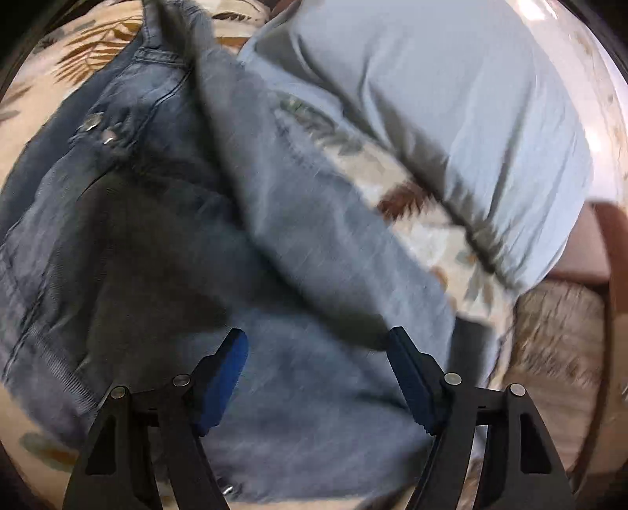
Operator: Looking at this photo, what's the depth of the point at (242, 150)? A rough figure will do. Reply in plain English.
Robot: The camera sees the point at (242, 150) at a depth of 134 millimeters.
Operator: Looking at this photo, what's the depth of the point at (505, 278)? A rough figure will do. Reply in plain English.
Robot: The camera sees the point at (505, 278) at a depth of 308 millimeters.
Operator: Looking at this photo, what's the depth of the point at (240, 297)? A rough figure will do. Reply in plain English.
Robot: The camera sees the point at (240, 297) at a depth of 142 millimeters.
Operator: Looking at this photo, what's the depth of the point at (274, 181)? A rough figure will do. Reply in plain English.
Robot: The camera sees the point at (274, 181) at a depth of 147 millimeters.
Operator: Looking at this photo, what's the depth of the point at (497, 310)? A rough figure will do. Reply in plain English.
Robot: The camera sees the point at (497, 310) at a depth of 392 millimeters.
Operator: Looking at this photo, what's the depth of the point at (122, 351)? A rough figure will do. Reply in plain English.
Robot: The camera sees the point at (122, 351) at a depth of 99 millimeters.
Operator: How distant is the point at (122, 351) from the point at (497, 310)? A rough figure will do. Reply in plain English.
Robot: The distance separating the point at (497, 310) and the point at (122, 351) is roughly 564 millimeters.
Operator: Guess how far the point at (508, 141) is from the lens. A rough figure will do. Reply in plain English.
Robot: Looking through the camera, the point at (508, 141) is about 179 millimeters away.
